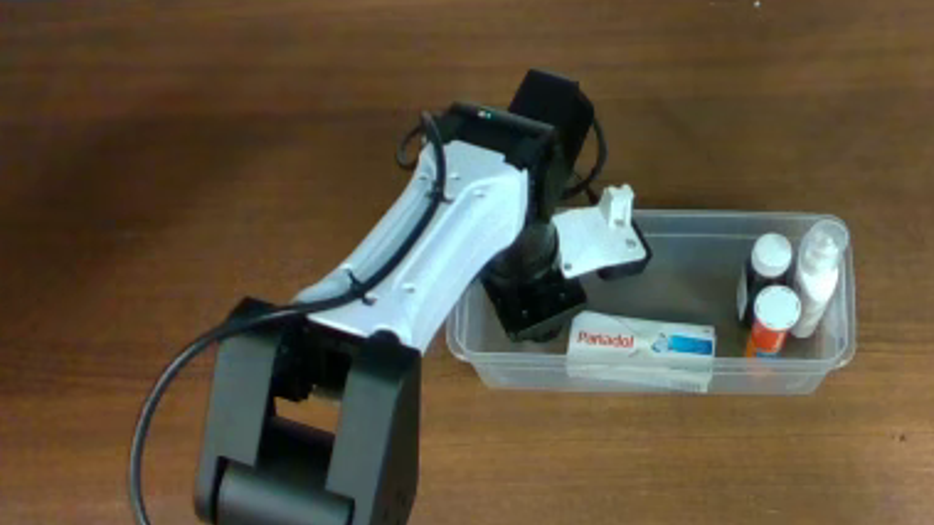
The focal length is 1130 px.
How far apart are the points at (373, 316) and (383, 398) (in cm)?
4.9
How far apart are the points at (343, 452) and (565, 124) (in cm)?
33.8
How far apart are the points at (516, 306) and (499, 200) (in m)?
0.207
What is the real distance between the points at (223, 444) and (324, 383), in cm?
5.6
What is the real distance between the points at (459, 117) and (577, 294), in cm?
19.9
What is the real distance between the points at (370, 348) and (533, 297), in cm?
32.1
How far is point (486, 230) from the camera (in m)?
0.641
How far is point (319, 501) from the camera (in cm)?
53.4
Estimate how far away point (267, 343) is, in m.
0.520
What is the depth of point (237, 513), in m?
0.541
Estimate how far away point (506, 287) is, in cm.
82.4
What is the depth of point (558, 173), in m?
0.712
